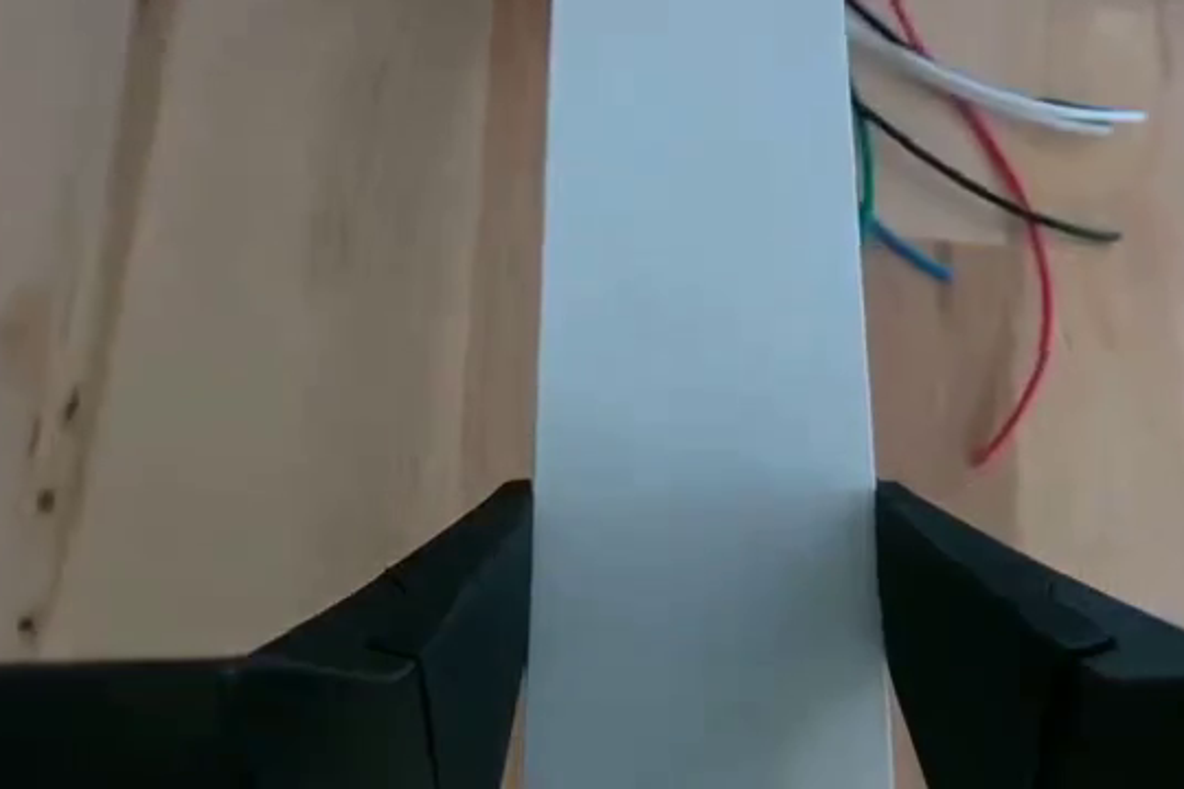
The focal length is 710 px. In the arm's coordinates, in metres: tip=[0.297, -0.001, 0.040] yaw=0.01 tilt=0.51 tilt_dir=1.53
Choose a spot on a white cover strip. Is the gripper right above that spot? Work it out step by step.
White cover strip: pixel (698, 439)
Spot straight below the gripper: (703, 518)
Offset right in the picture ≈ -0.002 m
Offset up in the picture ≈ 0.011 m
Picture right, in the arm's axes = (cos(yaw), sin(yaw)) = (cos(0.01), sin(0.01)) = (1.000, 0.010)
Picture up, in the arm's axes = (-sin(yaw), cos(yaw)) = (-0.010, 1.000)
Move = offset right × picture right + offset up × picture up = -0.002 × (1.000, 0.010) + 0.011 × (-0.010, 1.000) = (-0.002, 0.011) m
Goal = tip + move = (0.297, -0.001) + (-0.002, 0.011) = (0.295, 0.010) m
Length of the move = √((-0.002)² + 0.011²) = 0.011 m
Lined up (within 0.02 m)? 0.011 < 0.02, so yes
